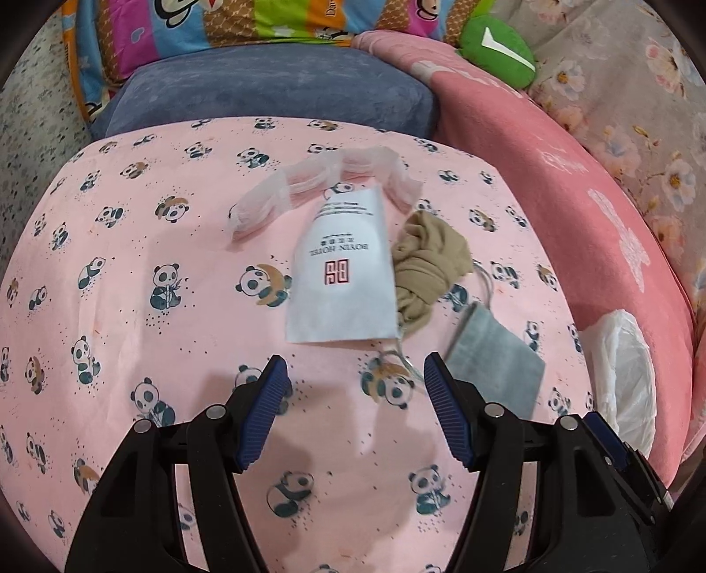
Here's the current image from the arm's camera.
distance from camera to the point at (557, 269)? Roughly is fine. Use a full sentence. The point at (557, 269) has a depth from the camera of 38 cm.
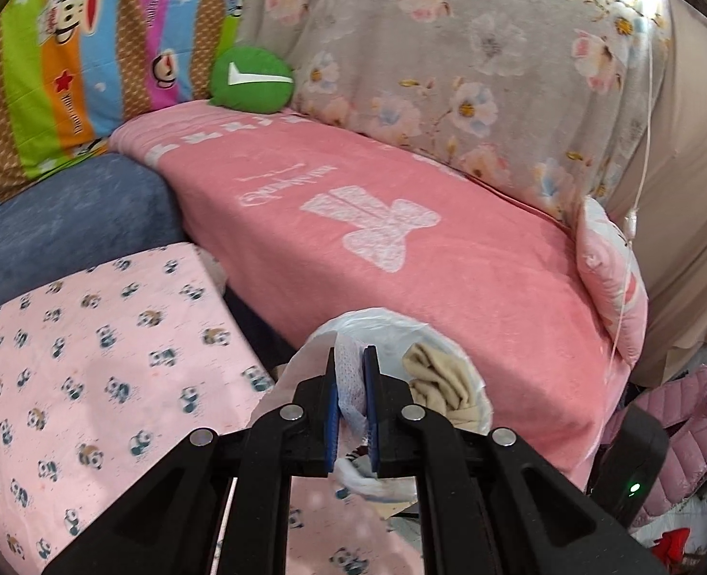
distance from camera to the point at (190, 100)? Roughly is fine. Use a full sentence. The point at (190, 100) has a depth from the camera of 85 cm.
